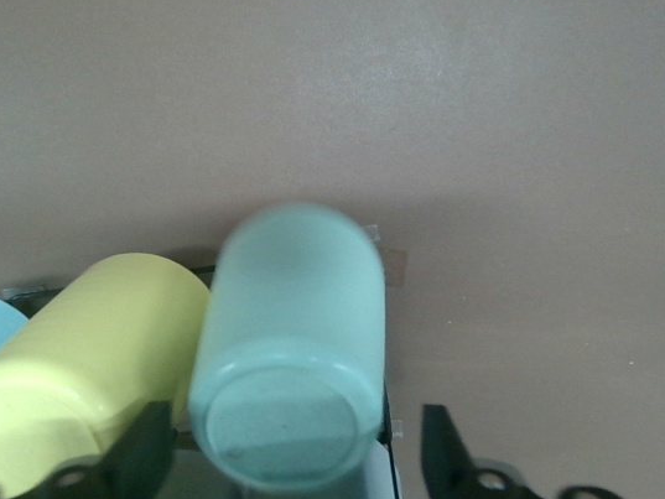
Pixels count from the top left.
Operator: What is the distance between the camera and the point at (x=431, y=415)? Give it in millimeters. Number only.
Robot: 140
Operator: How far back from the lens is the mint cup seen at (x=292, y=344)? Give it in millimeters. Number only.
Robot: 135
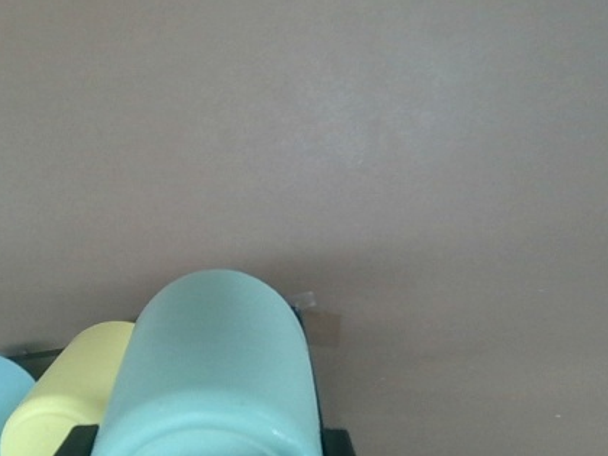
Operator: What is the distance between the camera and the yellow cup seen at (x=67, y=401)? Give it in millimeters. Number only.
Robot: 232
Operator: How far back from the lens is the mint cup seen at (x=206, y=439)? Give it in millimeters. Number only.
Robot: 117
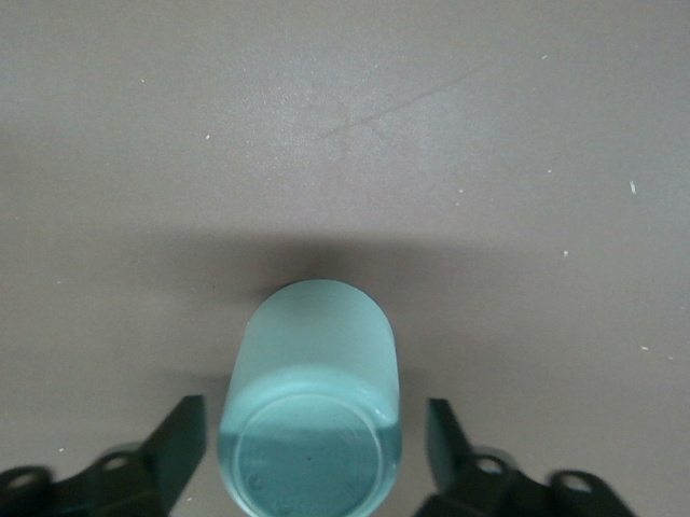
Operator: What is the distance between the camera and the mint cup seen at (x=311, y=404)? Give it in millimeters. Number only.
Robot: 117
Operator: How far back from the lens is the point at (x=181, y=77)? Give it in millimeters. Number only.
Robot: 184
